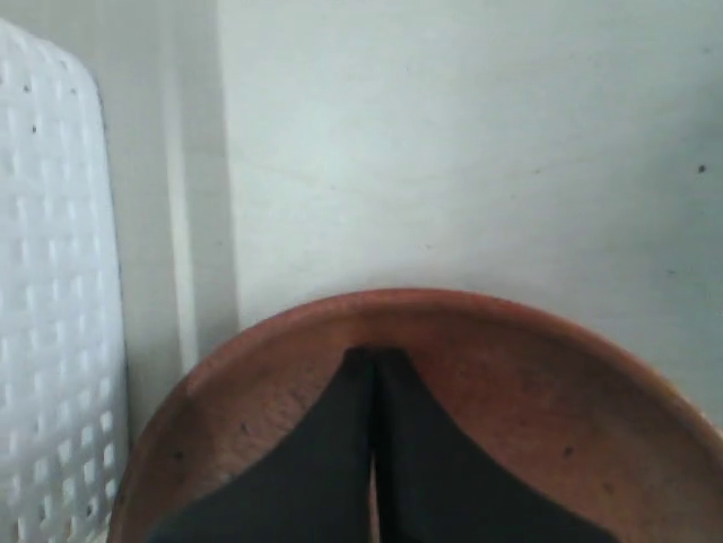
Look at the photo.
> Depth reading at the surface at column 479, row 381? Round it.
about 5 inches
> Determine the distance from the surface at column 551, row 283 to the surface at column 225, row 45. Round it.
about 4 inches
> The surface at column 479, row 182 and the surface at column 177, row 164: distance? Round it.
about 3 inches
